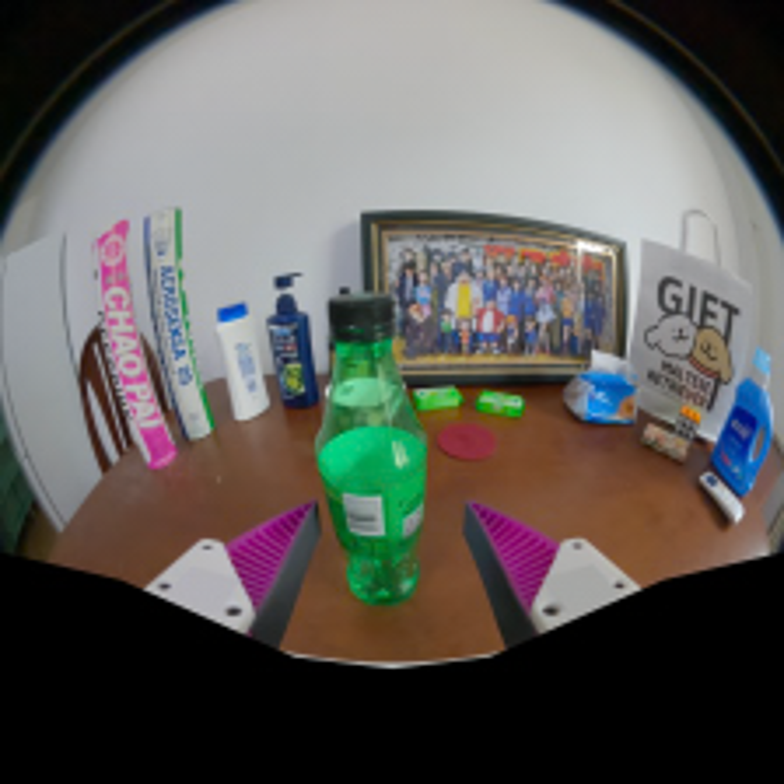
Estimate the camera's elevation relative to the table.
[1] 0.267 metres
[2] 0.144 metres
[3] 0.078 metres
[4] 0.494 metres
[1] 0.267 metres
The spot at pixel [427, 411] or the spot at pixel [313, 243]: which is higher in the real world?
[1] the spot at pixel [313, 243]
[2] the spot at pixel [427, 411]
[1] the spot at pixel [313, 243]
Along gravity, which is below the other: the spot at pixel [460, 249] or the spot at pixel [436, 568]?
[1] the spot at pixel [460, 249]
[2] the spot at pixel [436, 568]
[2] the spot at pixel [436, 568]
